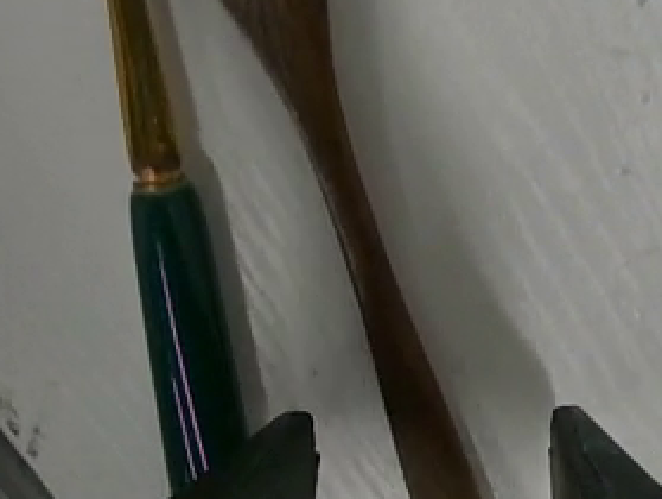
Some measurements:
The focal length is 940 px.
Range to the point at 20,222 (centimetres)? 15.5 centimetres
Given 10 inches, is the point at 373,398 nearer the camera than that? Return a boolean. true
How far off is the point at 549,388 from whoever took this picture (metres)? 0.150 metres
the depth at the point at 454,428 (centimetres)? 15.5 centimetres
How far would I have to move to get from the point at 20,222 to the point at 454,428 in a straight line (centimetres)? 7.6 centimetres
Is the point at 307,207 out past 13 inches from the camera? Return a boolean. false
